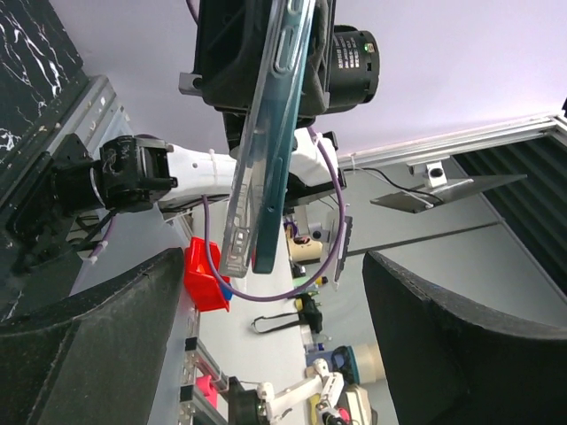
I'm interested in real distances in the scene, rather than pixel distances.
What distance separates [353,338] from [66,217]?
2.357m

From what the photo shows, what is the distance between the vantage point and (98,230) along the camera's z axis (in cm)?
48.7

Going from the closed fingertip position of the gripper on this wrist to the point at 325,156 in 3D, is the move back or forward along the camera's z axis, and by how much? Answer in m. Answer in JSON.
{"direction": "forward", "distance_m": 0.288}

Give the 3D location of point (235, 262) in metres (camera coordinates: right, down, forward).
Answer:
(-0.015, 0.017, 0.126)

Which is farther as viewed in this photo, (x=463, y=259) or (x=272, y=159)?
(x=463, y=259)

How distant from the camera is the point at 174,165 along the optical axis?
438 mm

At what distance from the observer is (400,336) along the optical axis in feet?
0.341

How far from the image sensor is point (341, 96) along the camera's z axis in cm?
26.9

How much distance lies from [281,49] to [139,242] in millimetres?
622

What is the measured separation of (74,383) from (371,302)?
0.332 feet

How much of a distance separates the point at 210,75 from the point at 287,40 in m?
0.081

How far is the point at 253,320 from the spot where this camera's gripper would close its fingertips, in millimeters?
2420

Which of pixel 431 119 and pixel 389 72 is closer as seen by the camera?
pixel 389 72

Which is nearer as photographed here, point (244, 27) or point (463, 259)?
point (244, 27)

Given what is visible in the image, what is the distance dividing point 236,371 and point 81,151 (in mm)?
2032

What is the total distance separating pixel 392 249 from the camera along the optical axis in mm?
2920

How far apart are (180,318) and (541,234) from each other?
2.896 metres

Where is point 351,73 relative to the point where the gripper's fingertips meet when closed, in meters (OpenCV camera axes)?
(0.057, -0.124, 0.108)

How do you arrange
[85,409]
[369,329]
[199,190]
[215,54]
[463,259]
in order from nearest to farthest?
[85,409] → [215,54] → [199,190] → [369,329] → [463,259]

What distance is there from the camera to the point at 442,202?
66.5 centimetres

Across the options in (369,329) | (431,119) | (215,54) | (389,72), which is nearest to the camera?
(215,54)

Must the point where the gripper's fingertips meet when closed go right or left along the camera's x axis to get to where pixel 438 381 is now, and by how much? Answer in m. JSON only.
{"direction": "right", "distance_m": 0.039}

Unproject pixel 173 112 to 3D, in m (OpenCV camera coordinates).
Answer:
(-0.212, -0.211, 0.705)

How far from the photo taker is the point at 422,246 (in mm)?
2914

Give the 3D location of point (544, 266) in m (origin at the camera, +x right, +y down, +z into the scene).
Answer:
(2.046, 0.388, 2.621)

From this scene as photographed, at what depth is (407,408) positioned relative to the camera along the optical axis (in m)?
0.098

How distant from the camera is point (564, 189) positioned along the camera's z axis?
2.306 m
